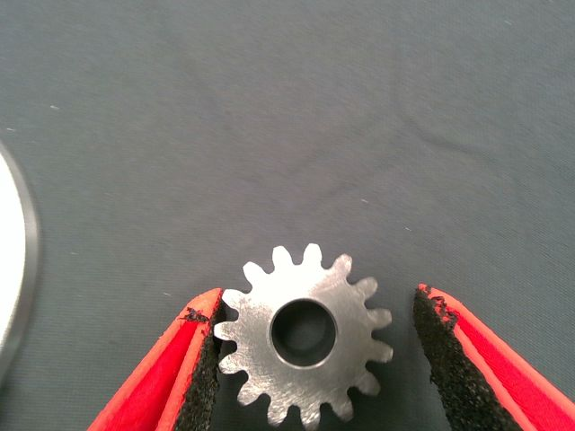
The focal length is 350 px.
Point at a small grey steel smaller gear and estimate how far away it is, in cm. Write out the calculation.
Pixel: (306, 386)
Edges: (224, 340), (371, 335)
Apparent span = sqrt((371 - 224)^2 + (340 - 335)^2) = 147 px
Actual span ≈ 3.3 cm
Distance from the camera = focal length * actual span / apparent span = 350 * 3.3 / 147 = 7.9 cm
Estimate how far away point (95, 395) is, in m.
0.10
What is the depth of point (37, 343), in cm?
10.2
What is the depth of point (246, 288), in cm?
10.3
